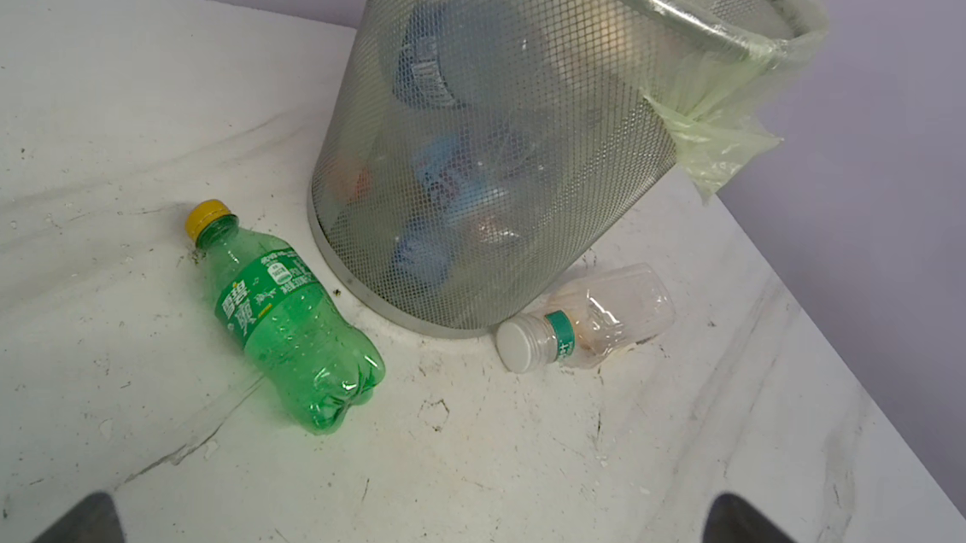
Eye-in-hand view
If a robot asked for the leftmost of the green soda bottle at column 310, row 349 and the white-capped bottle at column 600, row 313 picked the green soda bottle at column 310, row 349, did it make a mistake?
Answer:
no
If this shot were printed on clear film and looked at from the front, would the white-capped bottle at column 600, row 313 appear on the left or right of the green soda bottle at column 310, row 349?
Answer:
right
